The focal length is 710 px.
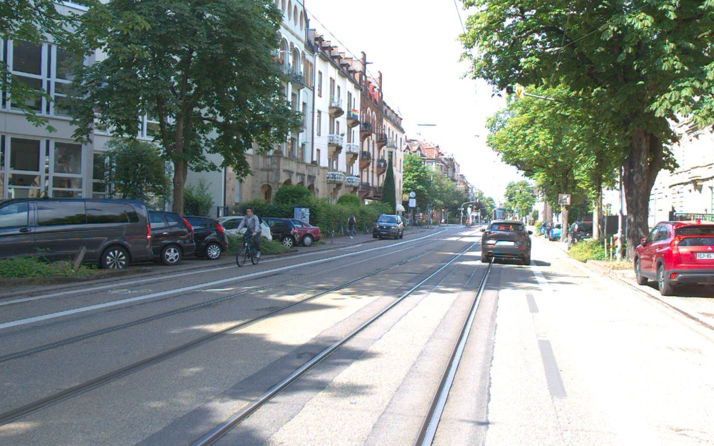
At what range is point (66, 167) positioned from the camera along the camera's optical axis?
3146 cm

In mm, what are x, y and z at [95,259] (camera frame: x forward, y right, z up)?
(18005, -6585, -875)

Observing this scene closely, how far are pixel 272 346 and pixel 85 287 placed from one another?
8378mm

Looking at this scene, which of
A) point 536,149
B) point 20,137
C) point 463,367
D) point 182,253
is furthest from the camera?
point 536,149

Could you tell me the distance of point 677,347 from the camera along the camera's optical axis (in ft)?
29.3

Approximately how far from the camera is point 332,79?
7113 cm

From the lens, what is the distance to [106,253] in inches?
717

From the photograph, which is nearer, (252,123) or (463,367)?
(463,367)

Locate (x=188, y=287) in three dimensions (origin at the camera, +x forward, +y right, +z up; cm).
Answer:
(1511, -357, -130)

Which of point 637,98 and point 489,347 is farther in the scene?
point 637,98

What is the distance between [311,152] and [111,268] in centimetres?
4701

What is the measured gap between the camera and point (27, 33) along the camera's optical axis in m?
16.1

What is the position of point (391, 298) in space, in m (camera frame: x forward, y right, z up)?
(13.33, 0.65, -1.35)

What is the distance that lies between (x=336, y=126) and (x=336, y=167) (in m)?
4.17

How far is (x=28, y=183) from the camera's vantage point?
32.6 m

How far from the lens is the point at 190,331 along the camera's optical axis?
9.25 m

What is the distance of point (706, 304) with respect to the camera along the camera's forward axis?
14.1 m

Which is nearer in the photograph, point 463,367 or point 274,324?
point 463,367

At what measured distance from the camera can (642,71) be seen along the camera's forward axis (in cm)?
2011

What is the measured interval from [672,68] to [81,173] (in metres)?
23.5

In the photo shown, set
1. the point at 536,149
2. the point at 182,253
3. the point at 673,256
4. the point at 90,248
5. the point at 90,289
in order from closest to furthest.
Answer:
the point at 90,289 → the point at 673,256 → the point at 90,248 → the point at 182,253 → the point at 536,149

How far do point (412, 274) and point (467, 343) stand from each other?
10.7 m

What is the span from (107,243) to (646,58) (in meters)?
16.0
